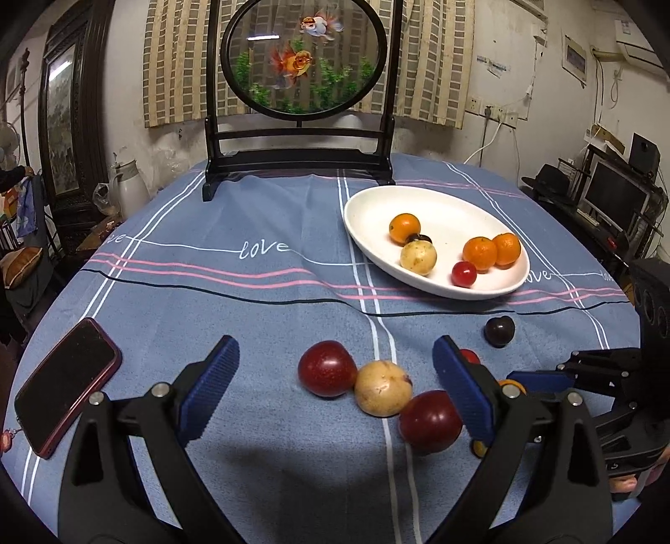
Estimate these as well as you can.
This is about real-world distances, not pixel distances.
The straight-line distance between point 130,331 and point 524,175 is 1.665 m.
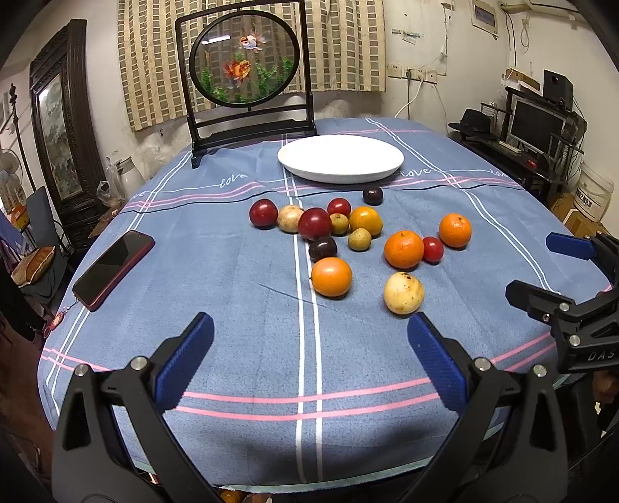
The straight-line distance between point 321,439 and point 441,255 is 0.220 m.
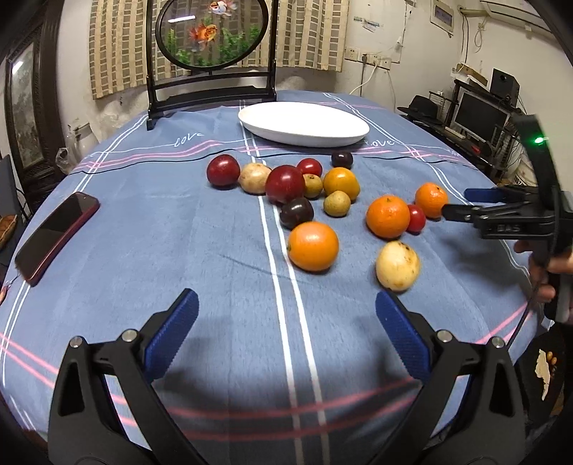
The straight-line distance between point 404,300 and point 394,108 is 1.547 m.
